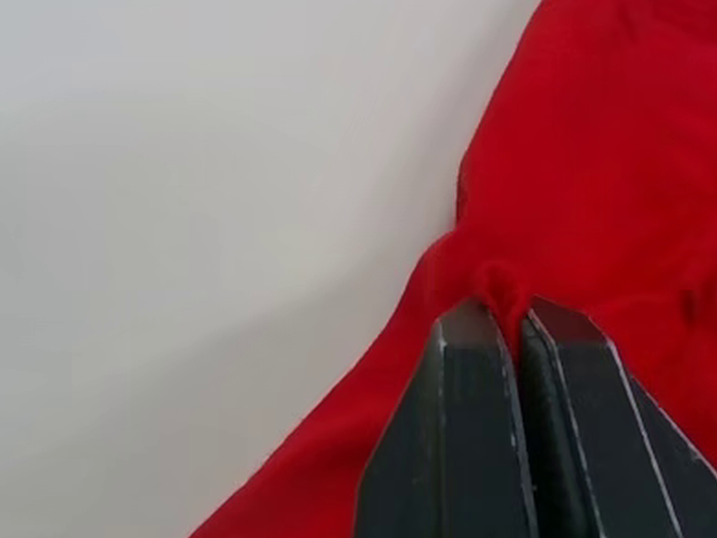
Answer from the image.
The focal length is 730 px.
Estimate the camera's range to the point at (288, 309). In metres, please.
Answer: 0.133 metres
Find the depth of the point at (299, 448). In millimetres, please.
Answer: 98 millimetres
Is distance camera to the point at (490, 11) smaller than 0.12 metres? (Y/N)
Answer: N
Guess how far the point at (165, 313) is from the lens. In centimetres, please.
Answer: 13.5 centimetres
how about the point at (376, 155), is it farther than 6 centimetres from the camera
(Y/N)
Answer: Y
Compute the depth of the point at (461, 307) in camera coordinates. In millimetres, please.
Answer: 82 millimetres
